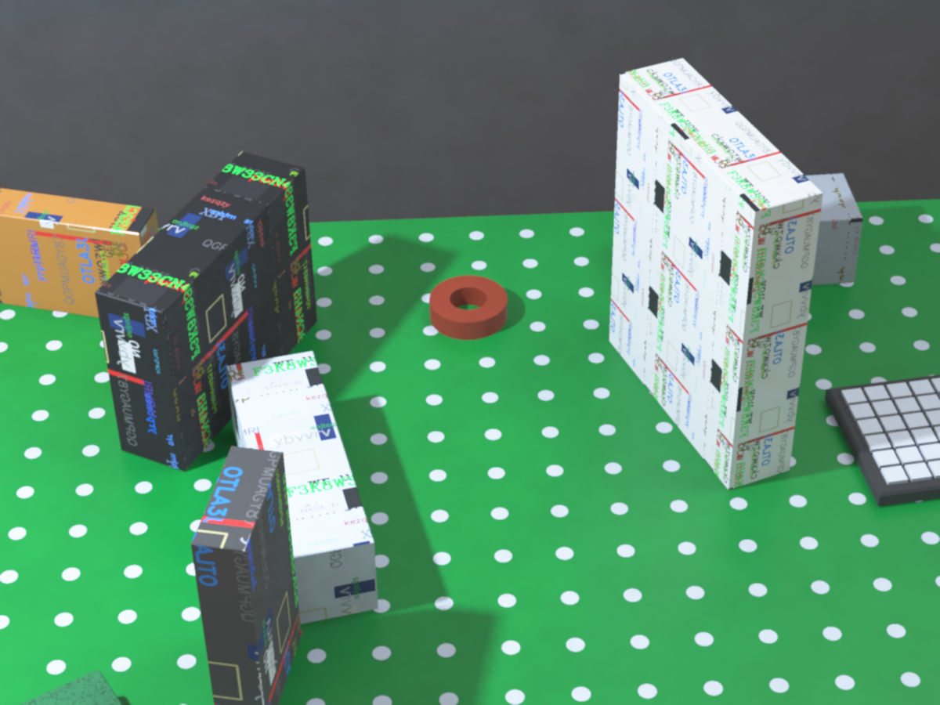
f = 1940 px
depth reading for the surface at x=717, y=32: 6 ft
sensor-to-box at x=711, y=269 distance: 5 ft
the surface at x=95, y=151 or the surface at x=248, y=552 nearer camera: the surface at x=248, y=552
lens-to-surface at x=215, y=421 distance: 5 ft
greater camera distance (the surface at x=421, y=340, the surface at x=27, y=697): the surface at x=421, y=340
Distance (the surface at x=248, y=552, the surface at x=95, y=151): 3 ft
